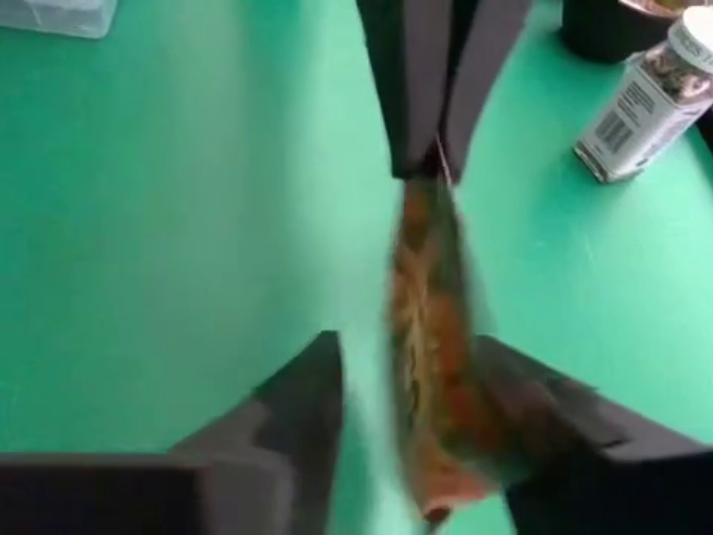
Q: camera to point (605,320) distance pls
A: 11.4 in
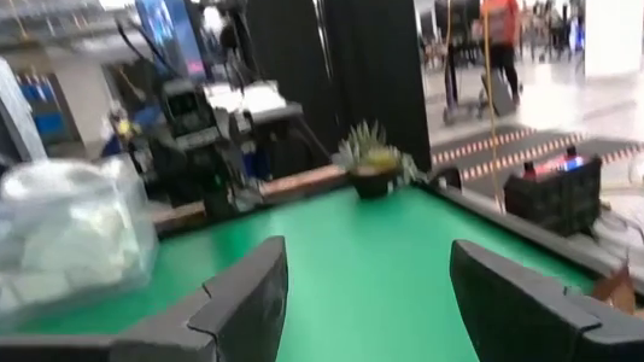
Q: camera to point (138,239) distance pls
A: 22.8 in
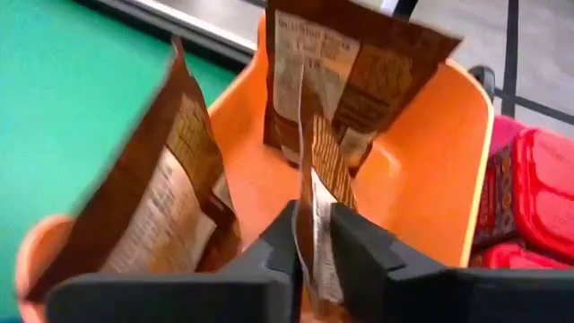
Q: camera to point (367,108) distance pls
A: 6.0 in
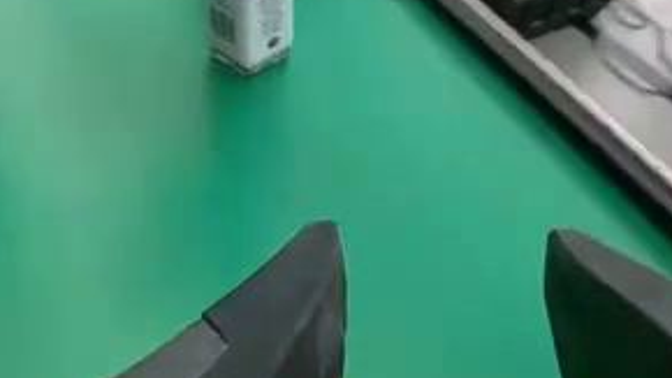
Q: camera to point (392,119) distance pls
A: 18.7 in
